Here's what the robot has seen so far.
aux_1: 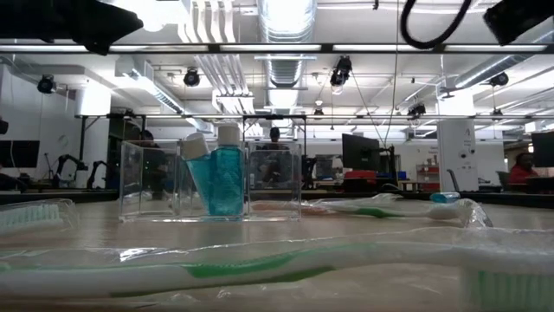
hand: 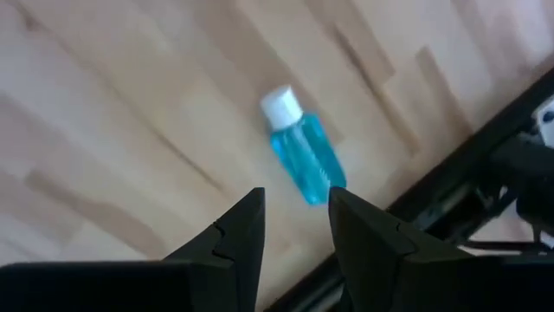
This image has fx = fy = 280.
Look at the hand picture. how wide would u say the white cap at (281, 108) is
22 millimeters.
